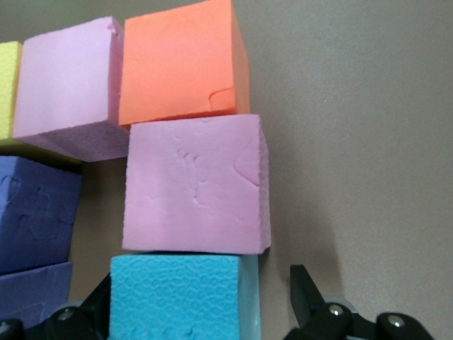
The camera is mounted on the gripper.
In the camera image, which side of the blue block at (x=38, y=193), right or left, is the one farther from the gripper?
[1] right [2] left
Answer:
2
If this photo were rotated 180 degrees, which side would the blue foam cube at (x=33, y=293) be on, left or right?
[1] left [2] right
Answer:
2
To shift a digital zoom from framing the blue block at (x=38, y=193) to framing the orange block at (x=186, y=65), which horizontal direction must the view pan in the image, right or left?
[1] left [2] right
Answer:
2
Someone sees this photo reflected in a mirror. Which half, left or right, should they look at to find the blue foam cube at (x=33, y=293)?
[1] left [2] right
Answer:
2
